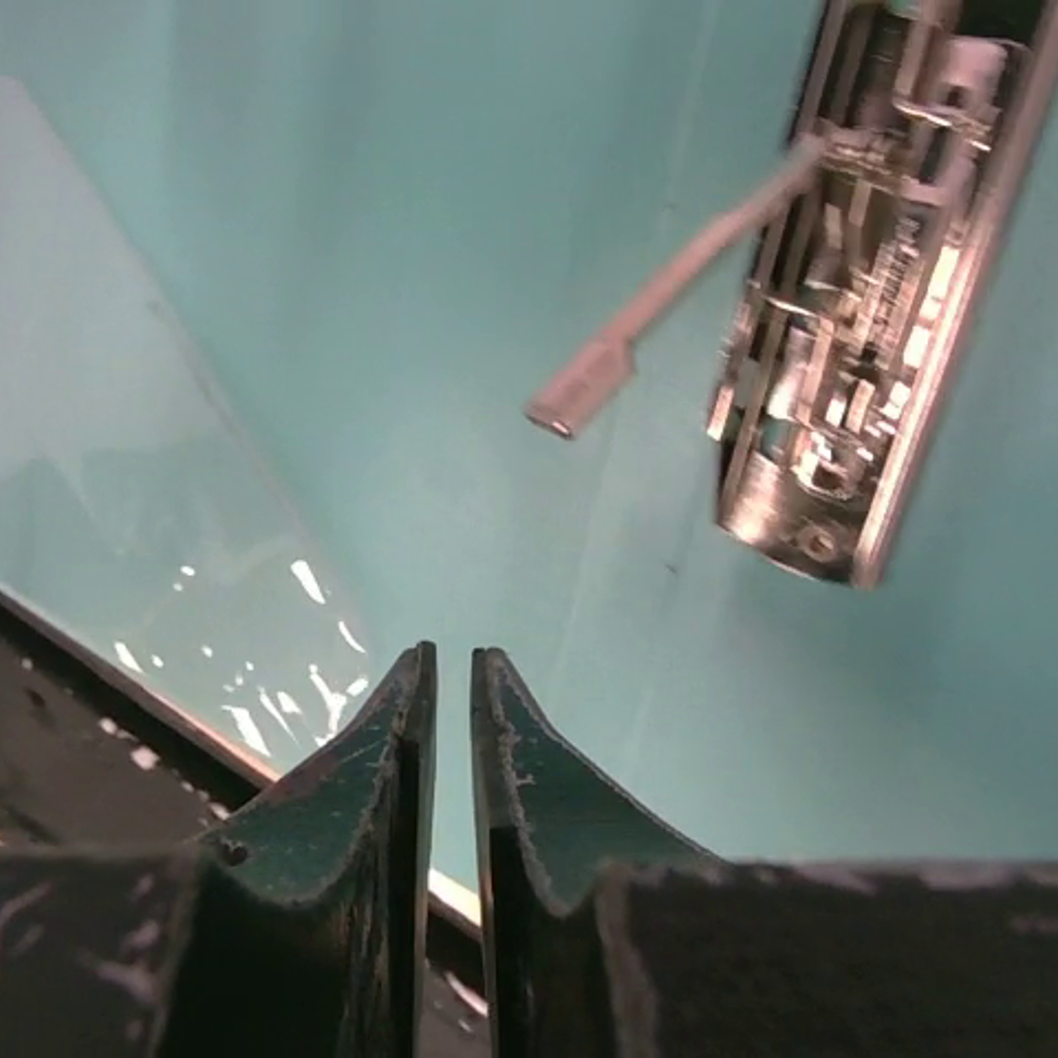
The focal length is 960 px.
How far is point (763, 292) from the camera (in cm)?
16.0
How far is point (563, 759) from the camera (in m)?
0.097
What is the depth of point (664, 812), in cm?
19.2
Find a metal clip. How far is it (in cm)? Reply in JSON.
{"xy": [935, 71], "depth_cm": 13.7}
